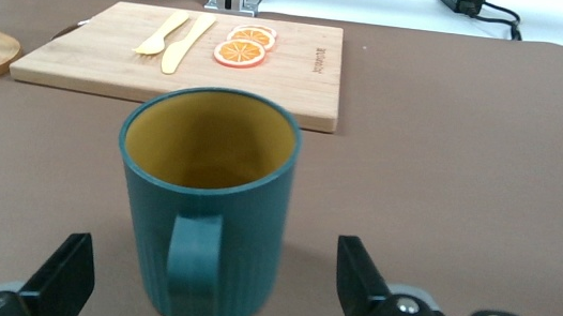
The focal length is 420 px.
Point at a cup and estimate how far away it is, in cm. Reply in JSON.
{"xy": [210, 153], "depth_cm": 23.0}
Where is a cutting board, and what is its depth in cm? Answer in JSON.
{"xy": [93, 60], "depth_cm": 43.5}
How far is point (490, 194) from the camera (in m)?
0.302
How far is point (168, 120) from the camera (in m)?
0.209
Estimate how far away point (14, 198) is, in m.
0.277
